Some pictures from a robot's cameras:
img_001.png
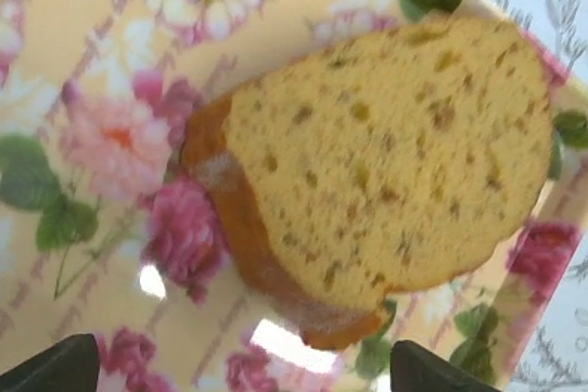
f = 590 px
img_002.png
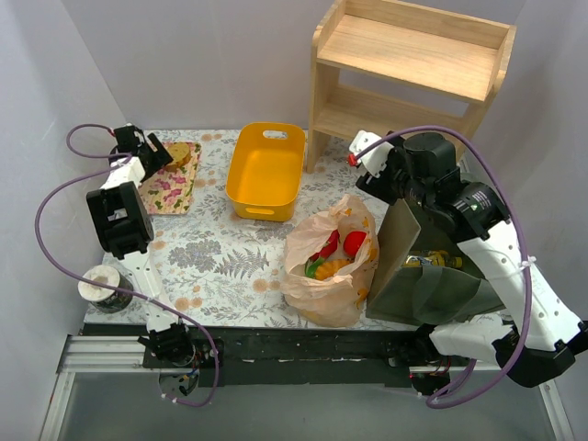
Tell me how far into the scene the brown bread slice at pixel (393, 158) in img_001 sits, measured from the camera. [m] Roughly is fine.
0.17
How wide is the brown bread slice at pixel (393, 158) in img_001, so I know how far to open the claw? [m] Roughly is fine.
0.08
